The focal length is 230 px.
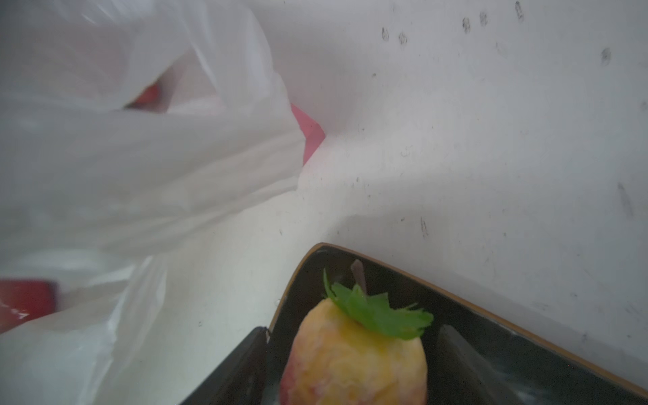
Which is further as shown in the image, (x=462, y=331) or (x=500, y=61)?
(x=500, y=61)

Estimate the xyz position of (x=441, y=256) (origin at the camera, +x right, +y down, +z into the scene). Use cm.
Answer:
(5.9, 2.6, 12.3)

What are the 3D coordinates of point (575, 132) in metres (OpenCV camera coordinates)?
(0.130, -0.037, 0.121)

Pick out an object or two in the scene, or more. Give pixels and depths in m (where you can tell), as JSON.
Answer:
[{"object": "pale strawberry", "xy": [354, 357], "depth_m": 0.070}, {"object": "dark tray", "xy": [526, 354], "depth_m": 0.093}, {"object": "bag", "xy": [139, 168]}, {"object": "pink block", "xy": [309, 135]}]

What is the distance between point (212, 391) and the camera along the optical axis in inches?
2.38

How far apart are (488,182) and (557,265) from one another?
48 mm

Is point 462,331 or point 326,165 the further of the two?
point 326,165

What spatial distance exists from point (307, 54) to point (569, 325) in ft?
0.69

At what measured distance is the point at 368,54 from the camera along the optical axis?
15.7 cm

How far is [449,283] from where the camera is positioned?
12.0 cm

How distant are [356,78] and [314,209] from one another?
0.293 feet

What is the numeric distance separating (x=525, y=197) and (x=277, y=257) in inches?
5.61

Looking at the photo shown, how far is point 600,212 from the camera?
0.11m

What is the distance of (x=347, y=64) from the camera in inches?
6.23

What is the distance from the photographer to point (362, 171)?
14.1 cm

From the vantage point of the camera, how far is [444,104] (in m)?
0.14

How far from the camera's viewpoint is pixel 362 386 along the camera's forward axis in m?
0.07
